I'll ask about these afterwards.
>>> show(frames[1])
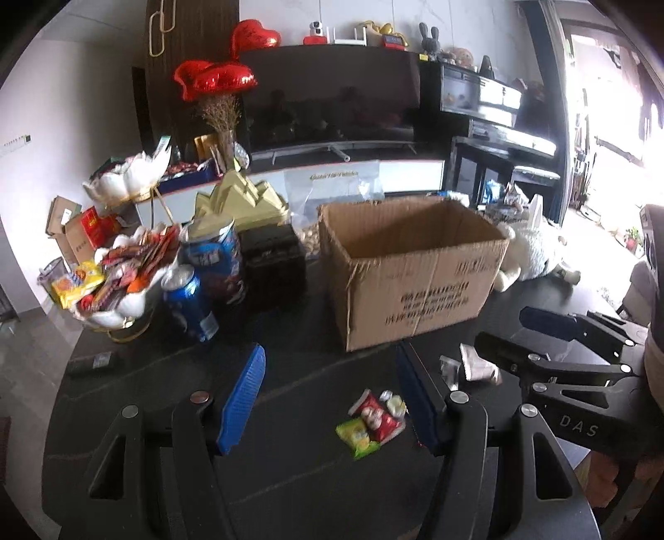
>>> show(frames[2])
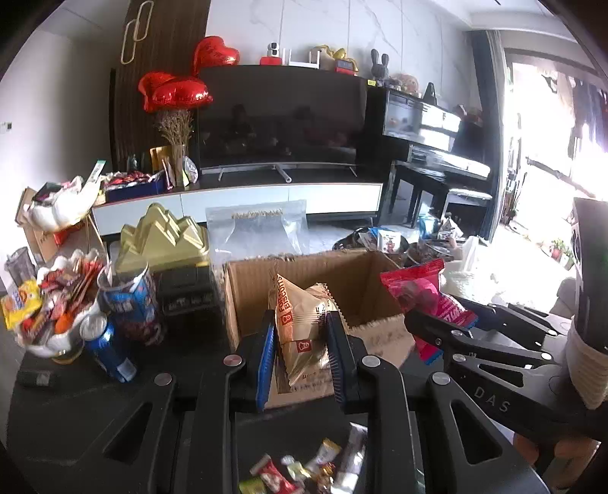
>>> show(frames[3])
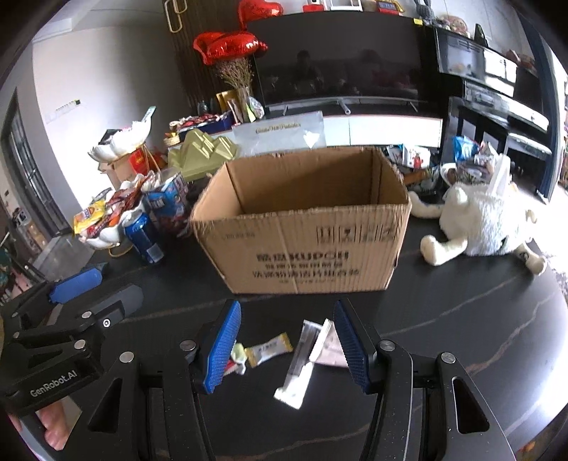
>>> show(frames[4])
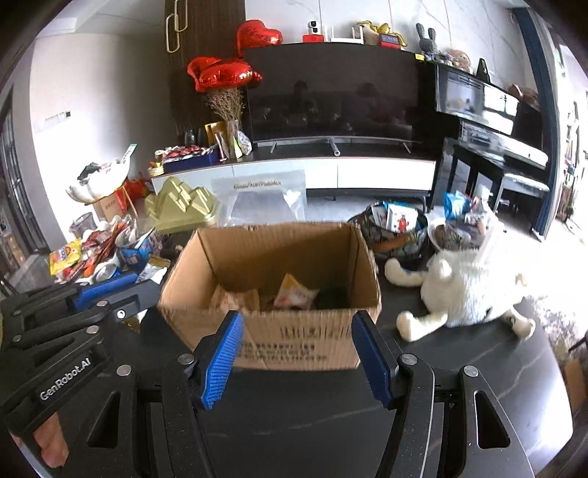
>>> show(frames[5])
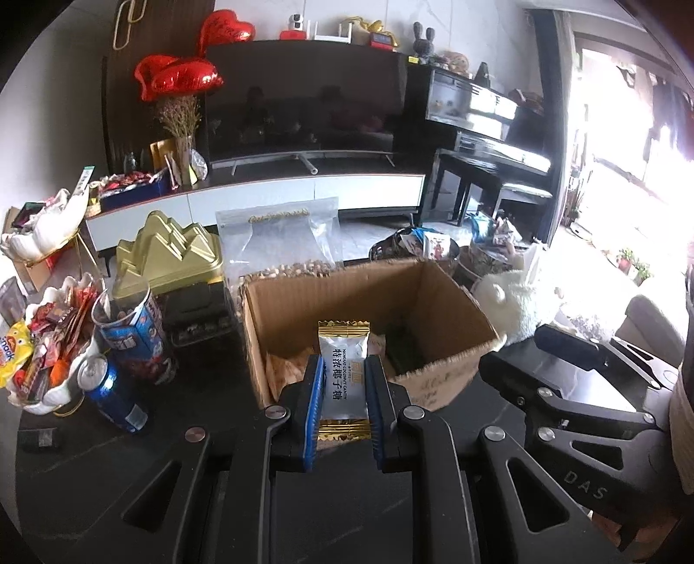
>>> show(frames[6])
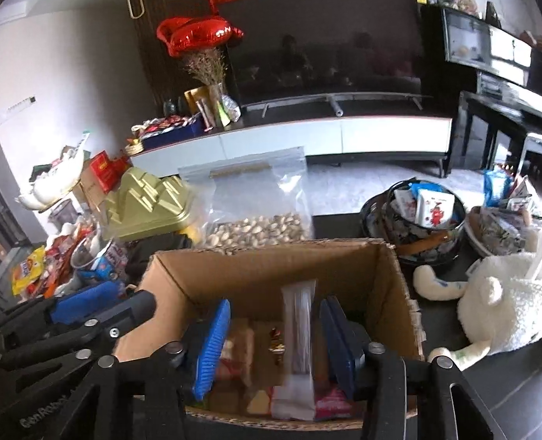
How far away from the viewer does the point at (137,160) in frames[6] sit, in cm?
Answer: 133.4 cm
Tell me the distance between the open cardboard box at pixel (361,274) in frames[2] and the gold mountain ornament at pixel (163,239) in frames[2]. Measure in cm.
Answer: 35.9 cm
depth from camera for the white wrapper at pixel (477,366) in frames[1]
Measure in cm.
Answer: 27.3 cm
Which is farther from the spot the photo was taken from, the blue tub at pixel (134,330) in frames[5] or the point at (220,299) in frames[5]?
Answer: the point at (220,299) in frames[5]
